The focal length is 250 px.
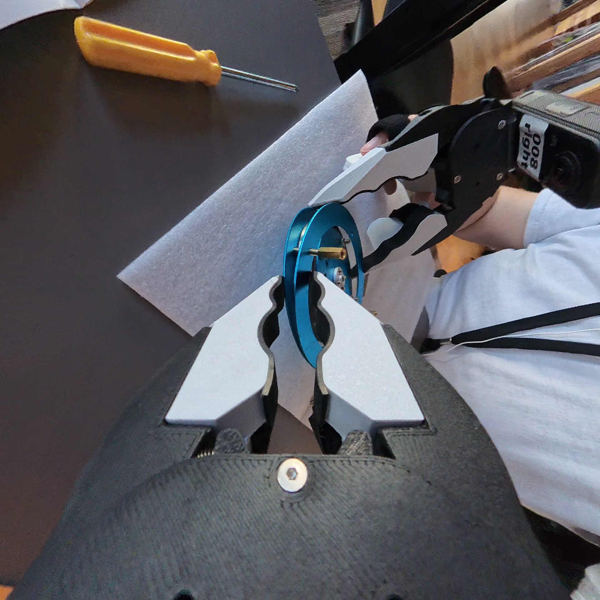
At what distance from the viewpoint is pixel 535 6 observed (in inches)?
146.52

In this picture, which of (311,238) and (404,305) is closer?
(311,238)

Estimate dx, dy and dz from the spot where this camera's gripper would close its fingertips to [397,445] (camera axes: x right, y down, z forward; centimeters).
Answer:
(2.3, 4.8, -9.4)

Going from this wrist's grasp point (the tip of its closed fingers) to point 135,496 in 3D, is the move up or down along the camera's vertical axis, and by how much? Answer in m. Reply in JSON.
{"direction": "down", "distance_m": 0.051}

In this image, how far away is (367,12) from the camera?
33.43 inches

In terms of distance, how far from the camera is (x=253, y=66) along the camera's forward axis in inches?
7.20

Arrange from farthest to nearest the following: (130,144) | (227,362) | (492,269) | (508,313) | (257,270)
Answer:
(492,269)
(508,313)
(257,270)
(130,144)
(227,362)

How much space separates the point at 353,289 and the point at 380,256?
41 millimetres

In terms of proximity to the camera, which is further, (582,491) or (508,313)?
(508,313)

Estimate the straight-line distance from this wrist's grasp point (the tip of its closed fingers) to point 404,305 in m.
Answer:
0.22

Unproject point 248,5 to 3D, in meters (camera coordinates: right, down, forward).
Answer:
(-0.037, -0.210, 0.179)

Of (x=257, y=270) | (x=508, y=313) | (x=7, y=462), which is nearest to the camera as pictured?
(x=7, y=462)

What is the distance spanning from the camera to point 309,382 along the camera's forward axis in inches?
8.69

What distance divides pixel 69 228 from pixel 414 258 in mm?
348

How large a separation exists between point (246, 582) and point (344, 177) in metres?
0.20

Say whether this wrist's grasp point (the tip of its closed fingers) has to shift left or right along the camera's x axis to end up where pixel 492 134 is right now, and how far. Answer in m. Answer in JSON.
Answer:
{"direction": "right", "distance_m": 0.143}

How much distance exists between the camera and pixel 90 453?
0.13m

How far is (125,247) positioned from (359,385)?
0.453 feet

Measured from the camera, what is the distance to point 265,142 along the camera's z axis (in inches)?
7.52

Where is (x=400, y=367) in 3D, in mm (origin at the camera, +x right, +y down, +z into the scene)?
(31, 21, 78)

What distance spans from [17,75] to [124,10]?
0.07 m

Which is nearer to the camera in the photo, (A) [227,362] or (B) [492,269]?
(A) [227,362]

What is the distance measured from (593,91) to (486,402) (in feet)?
10.94

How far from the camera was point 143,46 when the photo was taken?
126 millimetres

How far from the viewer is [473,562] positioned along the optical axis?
0.130 ft

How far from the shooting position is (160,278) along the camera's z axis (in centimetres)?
14.5

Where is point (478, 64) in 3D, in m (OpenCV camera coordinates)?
(1.929, -2.543, 2.718)
